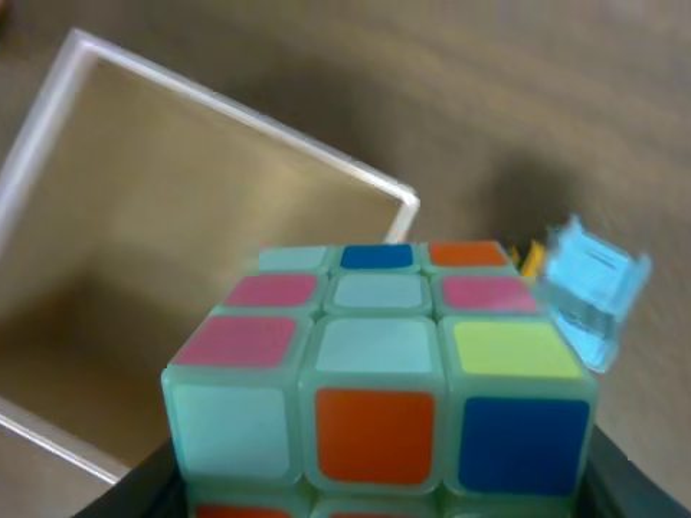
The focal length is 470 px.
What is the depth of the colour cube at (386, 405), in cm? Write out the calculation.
Actual size: about 1.9 cm
Opposite edges: (301, 405), (444, 405)
Apparent size = 444 - 301 = 143 px
Distance from the camera = focal length * actual size / apparent size = 470 * 1.9 / 143 = 6.2 cm
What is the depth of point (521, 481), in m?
0.066
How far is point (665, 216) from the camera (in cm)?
31.1
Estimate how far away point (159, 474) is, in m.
0.069
